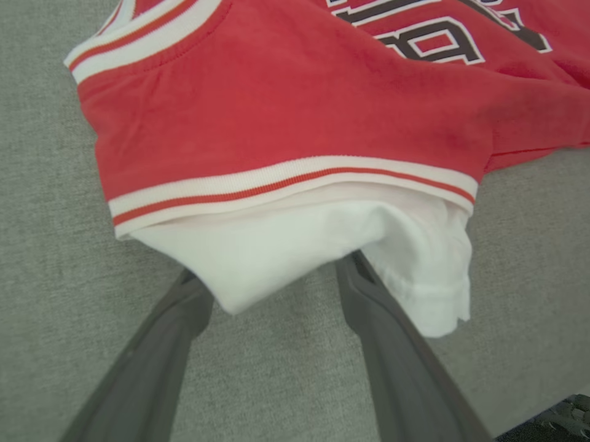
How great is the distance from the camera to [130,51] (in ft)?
0.377

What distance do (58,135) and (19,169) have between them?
0.77 inches

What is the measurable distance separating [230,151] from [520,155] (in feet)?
0.508

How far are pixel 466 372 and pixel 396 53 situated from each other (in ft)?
0.515

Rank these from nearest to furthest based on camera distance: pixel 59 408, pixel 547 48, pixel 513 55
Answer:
pixel 59 408
pixel 513 55
pixel 547 48

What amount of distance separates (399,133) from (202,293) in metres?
0.108

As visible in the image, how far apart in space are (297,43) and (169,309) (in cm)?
12.5

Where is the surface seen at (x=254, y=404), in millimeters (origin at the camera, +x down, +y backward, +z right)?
(73, -120, -16)

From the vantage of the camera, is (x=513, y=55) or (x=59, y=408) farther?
(x=513, y=55)

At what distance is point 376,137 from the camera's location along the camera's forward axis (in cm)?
13.5

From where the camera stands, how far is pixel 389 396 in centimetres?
6.4

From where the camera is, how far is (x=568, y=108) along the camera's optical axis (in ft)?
0.524

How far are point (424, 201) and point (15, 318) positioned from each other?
16.4 centimetres

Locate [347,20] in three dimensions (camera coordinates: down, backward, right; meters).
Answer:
(-0.106, -0.157, 0.028)

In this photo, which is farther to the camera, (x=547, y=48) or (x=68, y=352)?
(x=547, y=48)

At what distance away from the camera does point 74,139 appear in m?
0.115

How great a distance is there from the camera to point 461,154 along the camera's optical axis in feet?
0.462

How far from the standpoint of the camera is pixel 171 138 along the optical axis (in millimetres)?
117

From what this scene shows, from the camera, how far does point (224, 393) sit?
0.117 m

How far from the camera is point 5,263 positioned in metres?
0.102

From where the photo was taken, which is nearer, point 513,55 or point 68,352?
point 68,352

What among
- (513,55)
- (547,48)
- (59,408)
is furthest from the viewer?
(547,48)

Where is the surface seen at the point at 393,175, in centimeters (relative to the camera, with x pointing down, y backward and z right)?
(-1.9, -12.9, 4.1)
